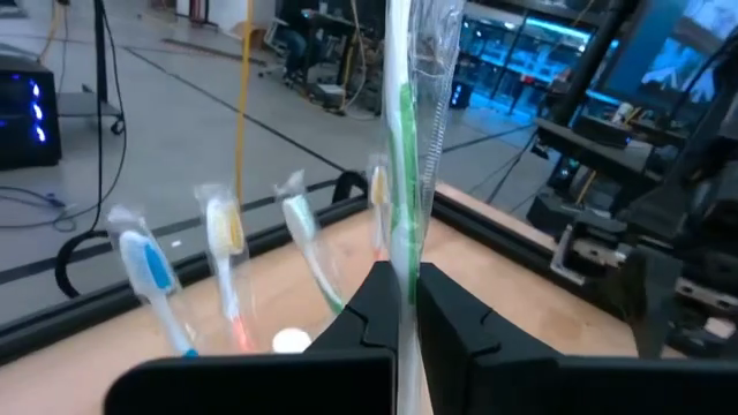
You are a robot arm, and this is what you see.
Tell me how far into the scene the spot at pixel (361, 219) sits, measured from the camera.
I'd say 0.570 m.
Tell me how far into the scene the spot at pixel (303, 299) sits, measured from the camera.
I'd say 0.389 m.
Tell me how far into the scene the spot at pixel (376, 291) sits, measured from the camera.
I'd say 0.085 m.
